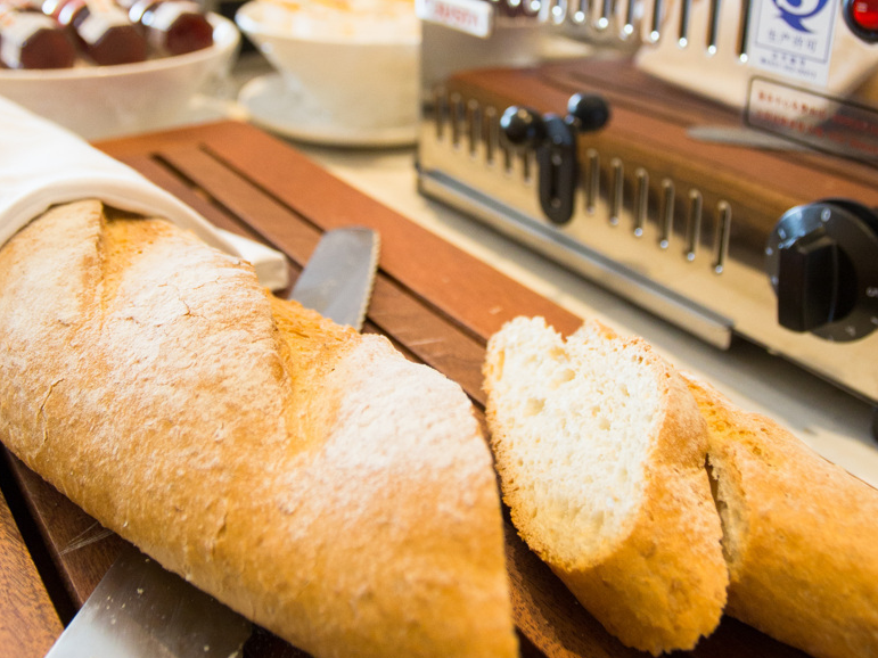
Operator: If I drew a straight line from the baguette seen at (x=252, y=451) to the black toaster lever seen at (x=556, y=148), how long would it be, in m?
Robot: 0.248
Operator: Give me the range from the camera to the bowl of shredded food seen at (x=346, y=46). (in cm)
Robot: 67.9
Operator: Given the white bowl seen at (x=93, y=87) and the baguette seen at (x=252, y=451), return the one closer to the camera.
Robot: baguette
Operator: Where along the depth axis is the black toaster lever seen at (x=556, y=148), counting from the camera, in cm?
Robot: 54.4
